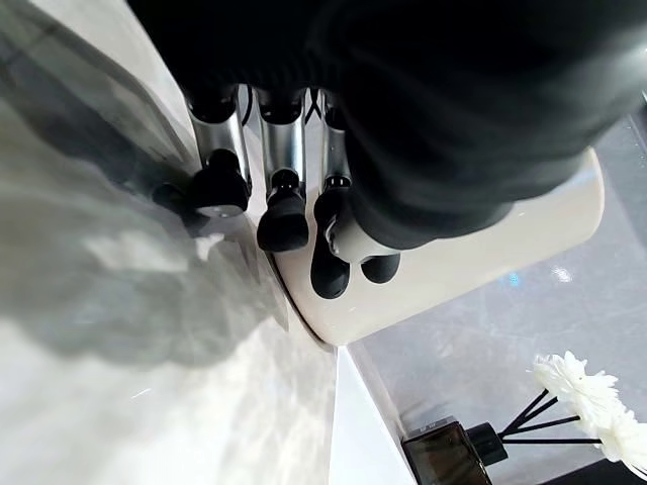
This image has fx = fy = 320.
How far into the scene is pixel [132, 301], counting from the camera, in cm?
6.1 centimetres, roughly.
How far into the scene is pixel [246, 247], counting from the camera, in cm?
13.7 centimetres, roughly.
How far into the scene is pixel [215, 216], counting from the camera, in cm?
11.6 centimetres, roughly.
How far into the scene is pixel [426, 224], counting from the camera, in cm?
7.1 centimetres, roughly.
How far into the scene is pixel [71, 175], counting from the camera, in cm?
6.0 centimetres, roughly.
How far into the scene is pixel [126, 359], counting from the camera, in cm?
5.3 centimetres, roughly.
